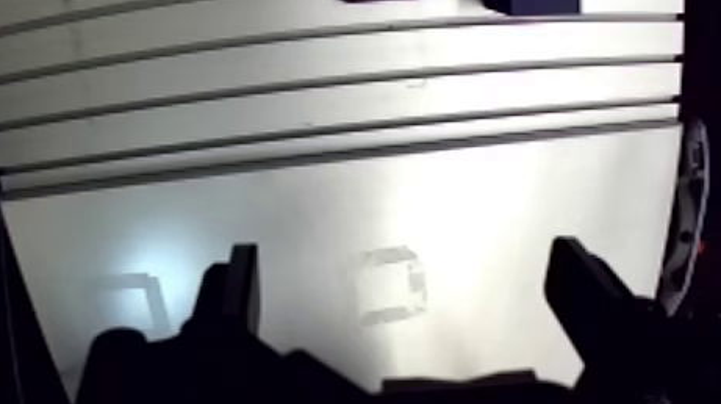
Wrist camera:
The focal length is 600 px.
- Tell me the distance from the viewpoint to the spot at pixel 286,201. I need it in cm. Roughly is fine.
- 62 centimeters
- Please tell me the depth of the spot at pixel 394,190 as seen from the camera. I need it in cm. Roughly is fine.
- 63 centimeters
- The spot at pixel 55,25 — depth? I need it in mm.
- 519 millimeters
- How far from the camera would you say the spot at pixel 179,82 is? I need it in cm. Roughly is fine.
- 56 centimeters
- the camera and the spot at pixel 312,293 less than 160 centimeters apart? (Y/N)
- Y
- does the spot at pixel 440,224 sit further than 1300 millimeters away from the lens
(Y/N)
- N
